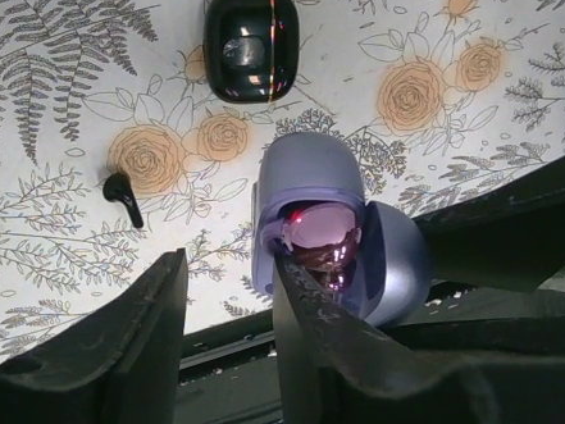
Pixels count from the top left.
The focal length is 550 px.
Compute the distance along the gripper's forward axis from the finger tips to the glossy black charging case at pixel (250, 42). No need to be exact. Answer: 5 inches.
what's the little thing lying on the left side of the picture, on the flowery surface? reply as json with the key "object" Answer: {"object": "earbud"}
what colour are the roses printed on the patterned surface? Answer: the printed roses are a pale orange or peach colour.
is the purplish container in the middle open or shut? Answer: it's open
